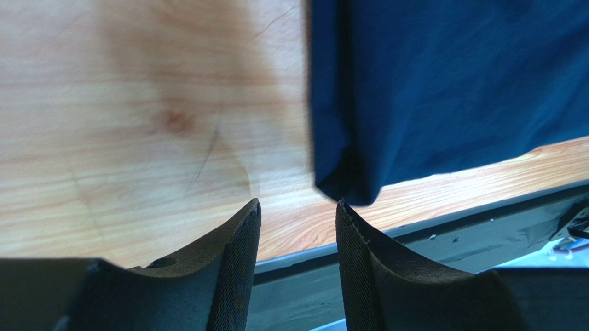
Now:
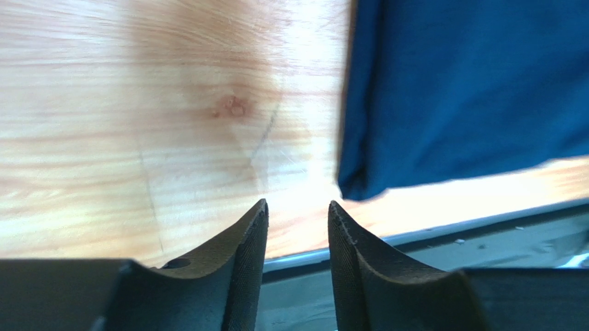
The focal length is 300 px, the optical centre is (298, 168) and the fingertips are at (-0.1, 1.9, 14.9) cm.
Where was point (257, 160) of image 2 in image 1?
[205, 174]
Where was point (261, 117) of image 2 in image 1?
[203, 131]
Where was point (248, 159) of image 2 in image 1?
[195, 174]
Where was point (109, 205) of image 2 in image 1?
[48, 228]
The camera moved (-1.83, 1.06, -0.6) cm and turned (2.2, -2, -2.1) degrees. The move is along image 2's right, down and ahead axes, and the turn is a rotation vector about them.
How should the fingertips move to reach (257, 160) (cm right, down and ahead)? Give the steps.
Match in image 1: (205, 174)
Lens distortion: small
Without the rotation = (205, 174) rotated by (-2.2, 2, 2.1) degrees = (216, 182)
Disparity in x = 216 - 257 = -41 px
Pixels from centre = 216 - 298 = -82 px
Depth = (focal length · move right - pixels from centre · move ahead) / disparity = (300 · (-1.83) - (-82) · (-0.6)) / (-41) = (-549 - 49.2) / (-41) = -598.2 / (-41) = 14.6 cm
Right of the camera = (x - centre x) · depth / focal length = (257 - 298) · 14.6 / 300 = -2.0 cm
Down from the camera = (y - centre y) · depth / focal length = (160 - 168) · 14.6 / 300 = -0.4 cm
Offset = (right, down, depth) - fingertips = (-2.0, -0.4, 14.6) - (-0.1, 1.9, 14.9) = (-1.9, -2.3, -0.3) cm
If I closed now, would that point be between the fingertips? no
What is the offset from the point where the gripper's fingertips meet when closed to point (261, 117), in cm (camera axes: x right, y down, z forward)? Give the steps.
Match in image 1: (203, 131)
Lens distortion: small
Without the rotation = (203, 131) rotated by (-2.2, 2, 2.1) degrees = (216, 140)
Disparity in x = 216 - 261 = -45 px
Pixels from centre = 216 - 298 = -82 px
Depth = (focal length · move right - pixels from centre · move ahead) / disparity = (300 · (-1.83) - (-82) · (-0.6)) / (-45) = (-549 - 49.2) / (-45) = -598.2 / (-45) = 13.3 cm
Right of the camera = (x - centre x) · depth / focal length = (261 - 298) · 13.3 / 300 = -1.6 cm
Down from the camera = (y - centre y) · depth / focal length = (117 - 168) · 13.3 / 300 = -2.3 cm
Offset = (right, down, depth) - fingertips = (-1.6, -2.3, 13.3) - (-0.1, 1.9, 14.9) = (-1.5, -4.2, -1.6) cm
If I closed now, would that point be between the fingertips? no
